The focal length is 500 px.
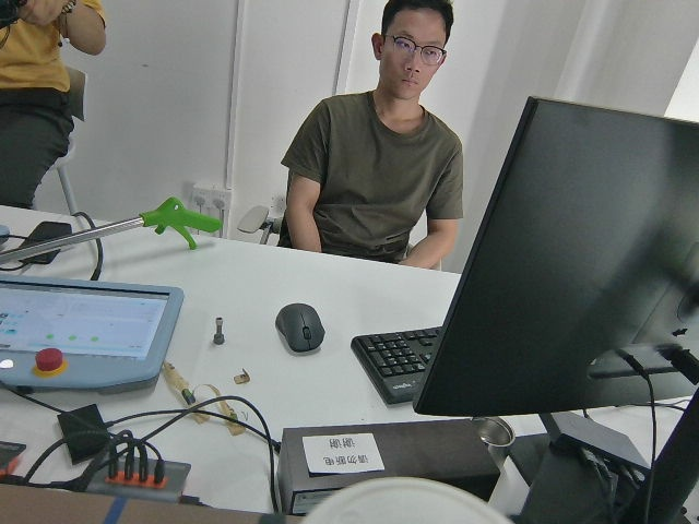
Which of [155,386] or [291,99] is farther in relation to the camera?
[291,99]

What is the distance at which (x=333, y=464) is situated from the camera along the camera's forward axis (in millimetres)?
517

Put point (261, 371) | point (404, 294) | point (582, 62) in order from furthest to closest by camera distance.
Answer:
point (582, 62) > point (404, 294) > point (261, 371)

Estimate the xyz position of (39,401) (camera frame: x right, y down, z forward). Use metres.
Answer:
(-0.372, 0.169, 0.602)

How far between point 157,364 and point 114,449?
0.548ft

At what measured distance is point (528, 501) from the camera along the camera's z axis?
0.56 metres

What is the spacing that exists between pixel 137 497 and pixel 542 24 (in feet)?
7.05

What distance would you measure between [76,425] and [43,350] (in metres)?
0.10

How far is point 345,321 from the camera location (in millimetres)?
868

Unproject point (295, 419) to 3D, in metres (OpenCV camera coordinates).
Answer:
(-0.071, 0.206, 0.652)

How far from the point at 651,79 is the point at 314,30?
1.22 m

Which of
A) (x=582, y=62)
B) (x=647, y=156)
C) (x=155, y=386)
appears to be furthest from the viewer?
(x=582, y=62)

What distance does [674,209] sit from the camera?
16.81 inches

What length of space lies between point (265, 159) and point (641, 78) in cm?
145.7

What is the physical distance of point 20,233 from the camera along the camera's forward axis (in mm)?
923

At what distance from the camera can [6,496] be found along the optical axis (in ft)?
1.28

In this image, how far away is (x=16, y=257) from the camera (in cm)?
77.5

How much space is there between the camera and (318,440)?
541mm

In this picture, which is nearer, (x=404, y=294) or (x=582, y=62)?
(x=404, y=294)

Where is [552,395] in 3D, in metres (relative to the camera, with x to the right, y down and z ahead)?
(0.211, 0.142, 0.530)

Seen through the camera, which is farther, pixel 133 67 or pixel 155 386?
pixel 133 67

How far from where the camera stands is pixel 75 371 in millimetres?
618

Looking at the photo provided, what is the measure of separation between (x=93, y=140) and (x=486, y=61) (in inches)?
66.99
